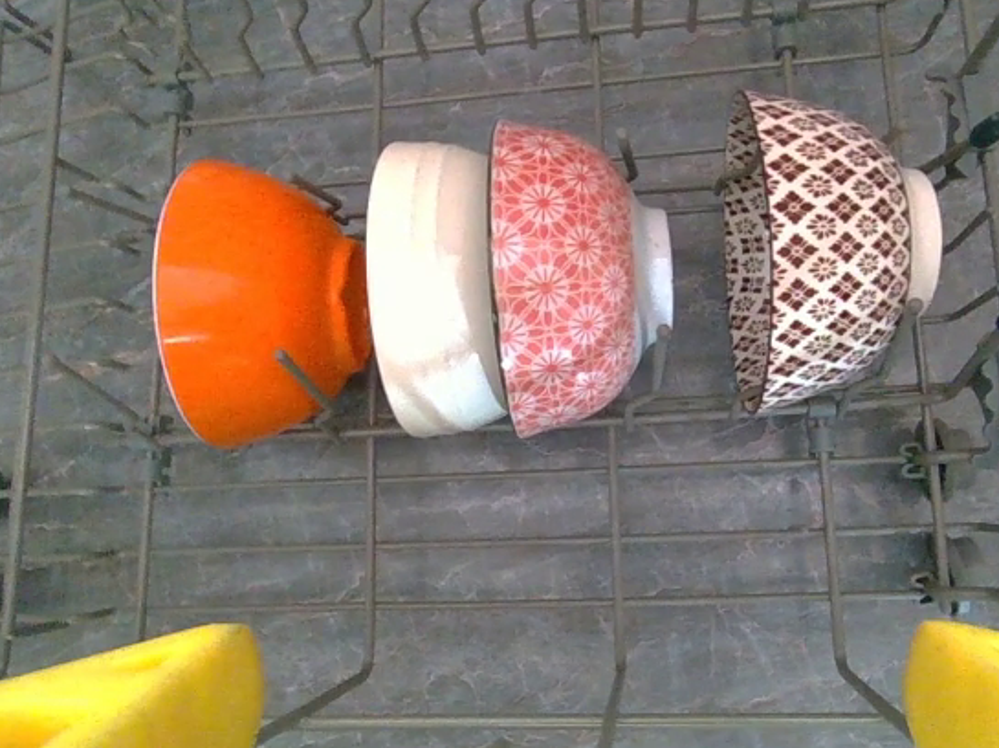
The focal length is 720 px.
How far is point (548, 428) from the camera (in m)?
0.257
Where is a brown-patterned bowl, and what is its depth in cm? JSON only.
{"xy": [814, 197], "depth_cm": 21.2}
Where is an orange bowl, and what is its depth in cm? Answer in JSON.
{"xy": [255, 274], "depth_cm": 25.3}
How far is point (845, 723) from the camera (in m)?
0.312
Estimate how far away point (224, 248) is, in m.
0.249
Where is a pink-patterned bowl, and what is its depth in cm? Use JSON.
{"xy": [561, 215], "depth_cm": 22.1}
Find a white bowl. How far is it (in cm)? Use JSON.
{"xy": [431, 316], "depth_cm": 23.2}
